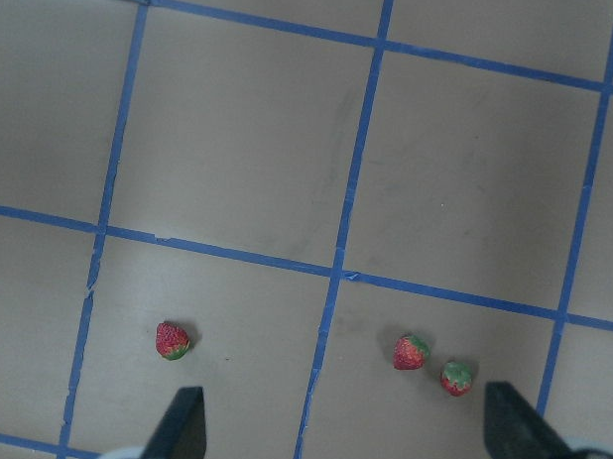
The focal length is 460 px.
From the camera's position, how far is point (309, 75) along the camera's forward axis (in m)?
0.464

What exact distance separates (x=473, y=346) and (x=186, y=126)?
1.217 feet

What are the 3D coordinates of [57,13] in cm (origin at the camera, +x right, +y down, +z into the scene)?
(-25.1, -21.8, 46.1)

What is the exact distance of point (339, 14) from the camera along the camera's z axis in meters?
0.462

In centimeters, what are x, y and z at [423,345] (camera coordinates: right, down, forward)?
(11.5, 11.5, 45.6)

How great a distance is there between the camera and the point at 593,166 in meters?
0.468

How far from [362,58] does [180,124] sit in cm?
19.5

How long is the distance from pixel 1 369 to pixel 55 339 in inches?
2.57

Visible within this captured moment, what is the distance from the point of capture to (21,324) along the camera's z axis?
473 millimetres

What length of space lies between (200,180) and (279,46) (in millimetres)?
157

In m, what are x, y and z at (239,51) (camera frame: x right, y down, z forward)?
(-0.067, -0.179, 0.463)

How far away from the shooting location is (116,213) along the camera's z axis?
469mm

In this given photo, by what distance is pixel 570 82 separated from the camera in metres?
0.464

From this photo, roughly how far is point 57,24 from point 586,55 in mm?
535

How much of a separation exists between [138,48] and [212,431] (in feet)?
1.315

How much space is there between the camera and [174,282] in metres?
0.473

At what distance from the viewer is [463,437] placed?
0.482m

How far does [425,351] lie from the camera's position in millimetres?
454
